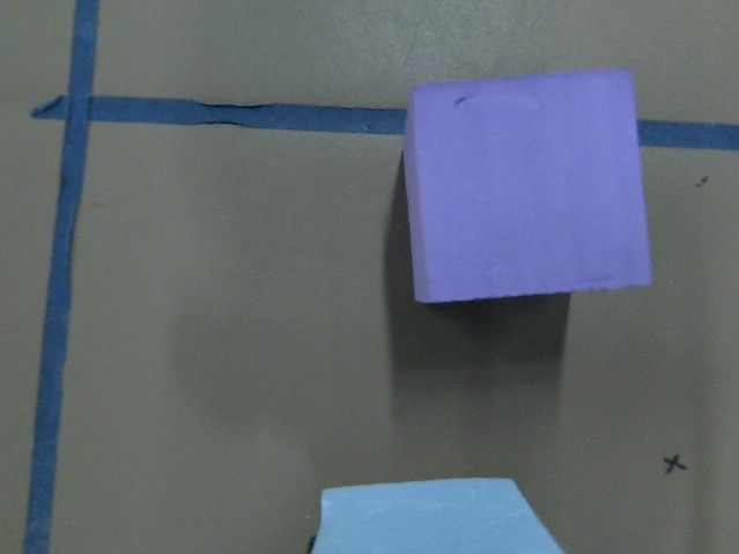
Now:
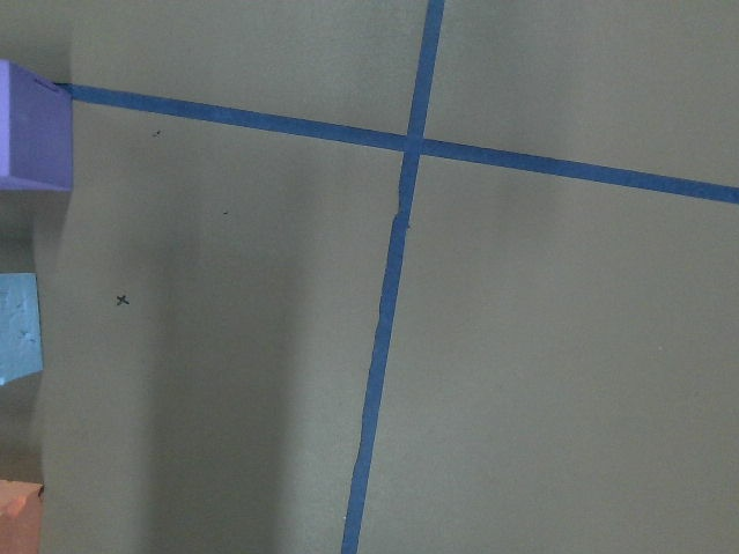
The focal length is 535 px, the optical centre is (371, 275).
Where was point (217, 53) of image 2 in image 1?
out of view
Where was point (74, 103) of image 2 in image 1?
hidden
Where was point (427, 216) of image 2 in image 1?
out of view
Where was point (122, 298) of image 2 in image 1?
[673, 461]
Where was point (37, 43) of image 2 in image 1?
[490, 58]
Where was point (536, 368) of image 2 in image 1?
out of view
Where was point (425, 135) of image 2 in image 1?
out of view
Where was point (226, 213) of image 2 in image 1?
out of view
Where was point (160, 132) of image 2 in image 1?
[705, 178]
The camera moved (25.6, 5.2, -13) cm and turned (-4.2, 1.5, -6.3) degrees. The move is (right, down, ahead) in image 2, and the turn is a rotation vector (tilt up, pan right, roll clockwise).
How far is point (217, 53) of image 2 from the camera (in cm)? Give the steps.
In image 1: out of view, so can't triangulate
Estimated depth ≈ 33.2 cm
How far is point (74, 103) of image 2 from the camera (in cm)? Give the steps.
In image 1: hidden, so can't triangulate
Estimated depth ≈ 33.1 cm
